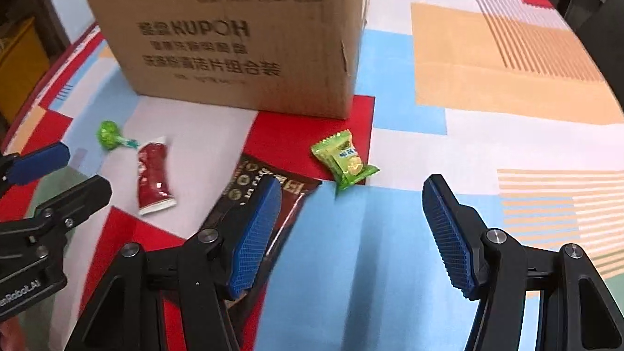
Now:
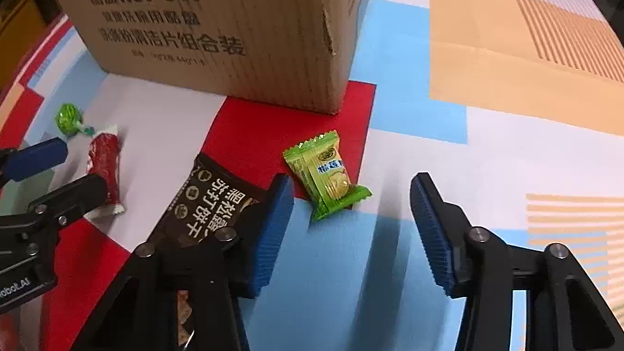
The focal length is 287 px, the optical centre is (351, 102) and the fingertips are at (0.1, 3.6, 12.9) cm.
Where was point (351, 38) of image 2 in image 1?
[355, 62]
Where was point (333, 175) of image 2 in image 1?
[351, 158]
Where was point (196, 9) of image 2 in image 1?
[245, 42]
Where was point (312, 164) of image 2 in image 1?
[334, 152]
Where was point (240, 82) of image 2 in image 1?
[272, 98]
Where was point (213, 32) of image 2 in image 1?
[256, 59]
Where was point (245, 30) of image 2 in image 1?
[283, 58]
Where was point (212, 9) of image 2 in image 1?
[259, 42]
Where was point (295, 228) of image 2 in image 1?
[324, 200]
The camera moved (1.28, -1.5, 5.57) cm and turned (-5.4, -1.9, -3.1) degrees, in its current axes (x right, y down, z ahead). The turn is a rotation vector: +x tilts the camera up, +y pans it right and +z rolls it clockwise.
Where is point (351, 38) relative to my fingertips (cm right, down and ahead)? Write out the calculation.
Match in image 1: (355, 62)
Lens distortion: small
With the camera's turn undone = (355, 62) rotated by (5.4, 1.9, 3.1) degrees = (368, 34)
Disparity in x = 368 - 351 = 17 px
Pixels from centre = 368 - 351 = 17 px
Depth = (focal length × move right - pixels from centre × move ahead) / disparity = (287 × 1.28 - 17 × 5.57) / 17 = (367.36 - 94.69) / 17 = 272.67 / 17 = 16.0 cm
Right of the camera = (x - centre x) × depth / focal length = (351 - 351) × 16.0 / 287 = 0.0 cm
Down from the camera = (y - centre y) × depth / focal length = (38 - 102) × 16.0 / 287 = -3.6 cm
Offset = (right, down, depth) - fingertips = (0.0, -3.6, 16.0) - (0.1, 3.6, 12.9) = (-0.1, -7.2, 3.1) cm
Between the fingers? no
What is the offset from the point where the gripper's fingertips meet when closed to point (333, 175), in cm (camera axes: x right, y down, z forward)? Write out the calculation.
Match in image 1: (351, 158)
Lens distortion: small
With the camera's turn undone = (351, 158) rotated by (5.4, 1.9, 3.1) degrees = (358, 131)
Disparity in y = 131 - 175 = -44 px
Pixels from centre = 131 - 102 = 29 px
Depth = (focal length × move down - pixels from centre × move ahead) / disparity = (287 × (-1.5) - 29 × 5.57) / (-44) = (-430.5 - 161.53) / (-44) = -592.03 / (-44) = 13.5 cm
Right of the camera = (x - centre x) × depth / focal length = (333 - 351) × 13.5 / 287 = -0.8 cm
Down from the camera = (y - centre y) × depth / focal length = (175 - 102) × 13.5 / 287 = 3.4 cm
Offset = (right, down, depth) - fingertips = (-0.8, 3.4, 13.5) - (0.1, 3.6, 12.9) = (-0.9, -0.2, 0.6) cm
Between the fingers? maybe
